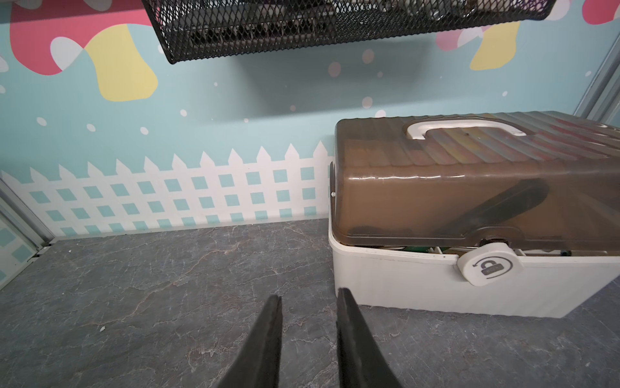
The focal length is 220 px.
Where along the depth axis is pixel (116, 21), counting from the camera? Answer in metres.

0.33

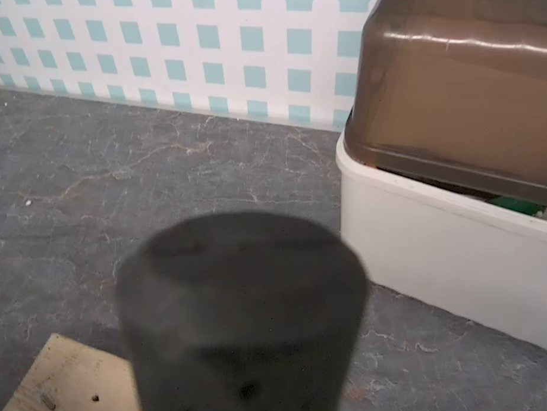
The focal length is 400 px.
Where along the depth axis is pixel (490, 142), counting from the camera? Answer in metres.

0.23

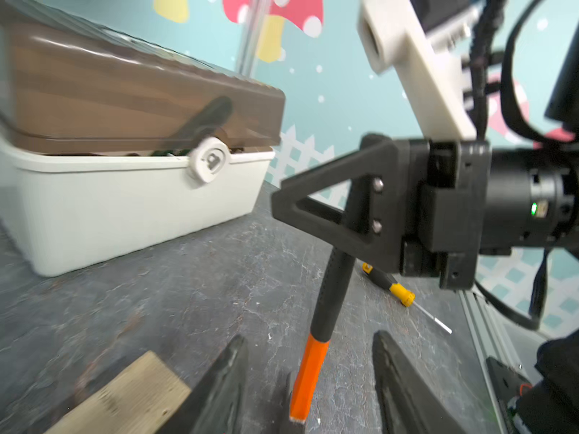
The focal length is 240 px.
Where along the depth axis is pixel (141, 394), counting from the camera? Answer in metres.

0.19

